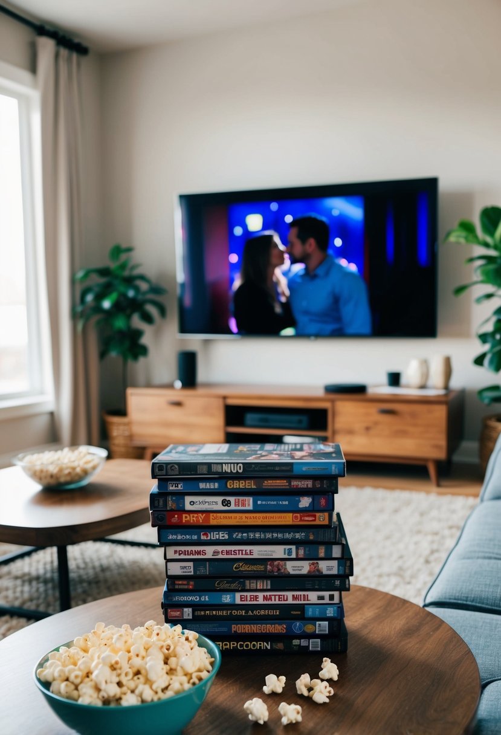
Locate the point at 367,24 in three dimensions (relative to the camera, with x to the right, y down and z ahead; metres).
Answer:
(0.68, -1.99, 3.96)

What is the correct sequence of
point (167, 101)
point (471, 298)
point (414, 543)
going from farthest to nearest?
point (167, 101) > point (471, 298) > point (414, 543)

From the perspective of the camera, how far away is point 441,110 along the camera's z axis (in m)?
3.84

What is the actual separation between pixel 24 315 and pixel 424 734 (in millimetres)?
3924

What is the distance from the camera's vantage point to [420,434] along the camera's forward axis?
3.49 m

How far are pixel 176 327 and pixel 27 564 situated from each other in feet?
7.79

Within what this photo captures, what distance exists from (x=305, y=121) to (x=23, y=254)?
1.91 m

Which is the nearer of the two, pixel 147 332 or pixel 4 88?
pixel 4 88

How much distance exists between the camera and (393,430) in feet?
11.6

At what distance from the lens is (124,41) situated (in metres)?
4.47

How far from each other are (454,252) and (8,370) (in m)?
2.72

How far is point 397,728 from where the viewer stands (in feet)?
2.44

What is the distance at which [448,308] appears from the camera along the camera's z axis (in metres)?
3.91

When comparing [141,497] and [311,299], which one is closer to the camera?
[141,497]

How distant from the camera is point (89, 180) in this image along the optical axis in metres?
4.68

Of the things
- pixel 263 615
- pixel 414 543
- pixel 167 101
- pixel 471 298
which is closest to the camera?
pixel 263 615

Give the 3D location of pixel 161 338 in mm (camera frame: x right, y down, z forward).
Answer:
(-617, -202, 4703)

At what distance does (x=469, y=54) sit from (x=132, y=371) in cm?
289

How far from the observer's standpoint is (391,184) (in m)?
3.84

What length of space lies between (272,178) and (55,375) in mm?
1838

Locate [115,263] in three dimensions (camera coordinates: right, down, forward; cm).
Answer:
(-87, -67, 439)

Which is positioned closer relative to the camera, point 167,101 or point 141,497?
point 141,497

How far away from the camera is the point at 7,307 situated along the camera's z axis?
412cm
